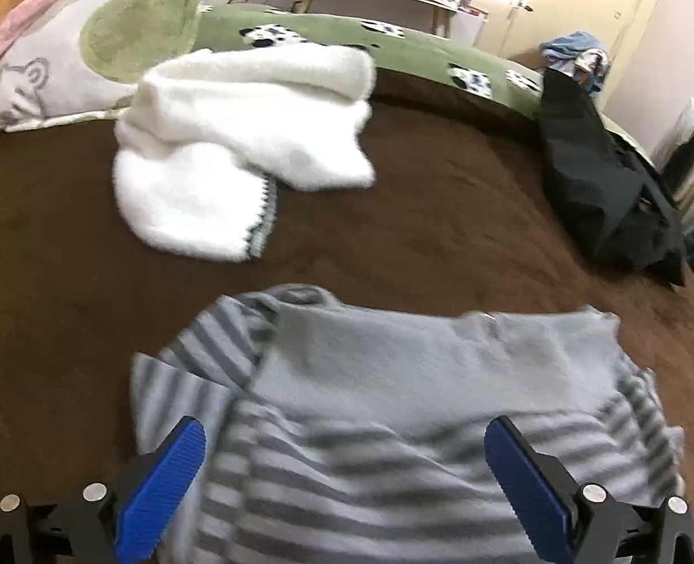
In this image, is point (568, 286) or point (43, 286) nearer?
point (43, 286)

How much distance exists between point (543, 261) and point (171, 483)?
0.46 metres

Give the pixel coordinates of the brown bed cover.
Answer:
(26, 316)

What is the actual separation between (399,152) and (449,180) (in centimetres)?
8.2

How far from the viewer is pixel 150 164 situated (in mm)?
315

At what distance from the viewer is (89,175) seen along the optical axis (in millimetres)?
333

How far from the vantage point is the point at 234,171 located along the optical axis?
32.7cm

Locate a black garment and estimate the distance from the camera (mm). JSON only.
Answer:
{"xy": [605, 191], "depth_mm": 429}

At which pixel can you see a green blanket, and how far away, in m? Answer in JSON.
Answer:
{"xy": [395, 43], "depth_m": 0.576}

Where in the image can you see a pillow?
(83, 49)

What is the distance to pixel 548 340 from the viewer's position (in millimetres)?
237

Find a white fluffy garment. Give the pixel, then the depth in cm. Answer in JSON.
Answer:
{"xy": [248, 134], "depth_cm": 33.2}

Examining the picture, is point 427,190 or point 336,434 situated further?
point 427,190

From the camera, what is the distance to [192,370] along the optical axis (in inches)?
8.30

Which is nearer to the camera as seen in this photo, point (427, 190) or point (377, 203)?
point (377, 203)

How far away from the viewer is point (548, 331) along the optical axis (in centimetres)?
24.4

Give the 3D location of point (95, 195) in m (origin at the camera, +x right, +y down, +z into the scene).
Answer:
(-0.282, -0.107, 0.311)

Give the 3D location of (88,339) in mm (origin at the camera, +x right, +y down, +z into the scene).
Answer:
(-196, 38, 209)

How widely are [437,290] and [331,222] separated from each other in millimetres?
126

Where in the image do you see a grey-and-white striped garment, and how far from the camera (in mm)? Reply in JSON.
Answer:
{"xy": [395, 367], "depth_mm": 214}

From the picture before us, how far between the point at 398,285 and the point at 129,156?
1.096ft

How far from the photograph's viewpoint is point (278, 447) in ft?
0.56

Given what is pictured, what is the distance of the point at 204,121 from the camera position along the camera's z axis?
31.9 cm
